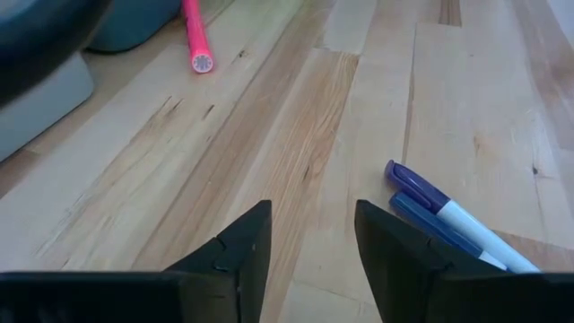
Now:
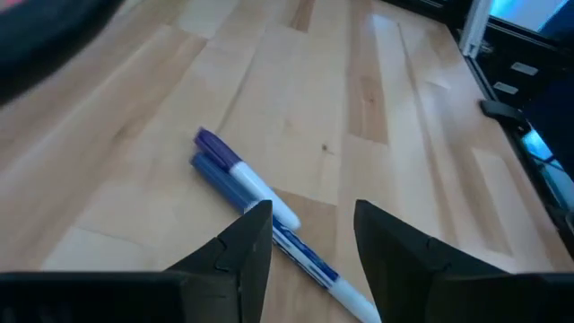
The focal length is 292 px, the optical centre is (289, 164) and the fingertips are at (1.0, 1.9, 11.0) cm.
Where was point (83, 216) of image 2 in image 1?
[297, 268]
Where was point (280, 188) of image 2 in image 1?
[500, 230]
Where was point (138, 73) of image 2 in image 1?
[303, 105]
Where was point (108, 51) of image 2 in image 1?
[270, 87]
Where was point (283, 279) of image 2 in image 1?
out of view
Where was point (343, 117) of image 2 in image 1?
[545, 128]
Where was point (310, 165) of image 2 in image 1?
[524, 196]
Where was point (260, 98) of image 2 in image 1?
[436, 116]
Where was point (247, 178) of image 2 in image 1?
[462, 221]
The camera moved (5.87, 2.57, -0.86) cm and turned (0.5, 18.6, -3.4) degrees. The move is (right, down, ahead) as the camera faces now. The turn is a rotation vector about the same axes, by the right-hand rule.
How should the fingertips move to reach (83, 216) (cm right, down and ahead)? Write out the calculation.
Same point in image 1: (297, 268)
Lens distortion: small
Without the rotation = (297, 268) rotated by (-0.5, -18.6, 3.4) degrees = (193, 273)
Shift in x = 193 − 83 = 110 px
Pixels from centre = 193 − 289 = -96 px
Depth = (focal length × move right − pixels from centre × move ahead) / shift = (292 × 5.87 − (-96) × (-0.86)) / 110 = (1714.04 − 82.56) / 110 = 1631.48 / 110 = 14.8 cm
Right of the camera ≈ -10.6 cm
Down from the camera ≈ 2.7 cm
From the fingertips = (right, down, depth) − fingertips = (-10.6, 2.7, 14.8) − (1.0, 1.9, 11.0) = (-11.6, 0.8, 3.8) cm
Is that point where the fingertips would close? no
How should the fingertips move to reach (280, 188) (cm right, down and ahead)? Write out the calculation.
Same point in image 1: (500, 230)
Lens distortion: small
Without the rotation = (500, 230) rotated by (-0.5, -18.6, 3.4) degrees = (376, 231)
Shift in x = 376 − 280 = 96 px
Pixels from centre = 376 − 289 = 87 px
Depth = (focal length × move right − pixels from centre × move ahead) / shift = (292 × 5.87 − 87 × (-0.86)) / 96 = (1714.04 − (-74.82)) / 96 = 1788.86 / 96 = 18.6 cm
Right of the camera = (x − centre x) × depth / focal length = (280 − 289) × 18.6 / 292 = -0.6 cm
Down from the camera = (y − centre y) × depth / focal length = (188 − 164) × 18.6 / 292 = 1.5 cm
From the fingertips = (right, down, depth) − fingertips = (-0.6, 1.5, 18.6) − (1.0, 1.9, 11.0) = (-1.6, -0.4, 7.6) cm
Is that point where the fingertips would close? no
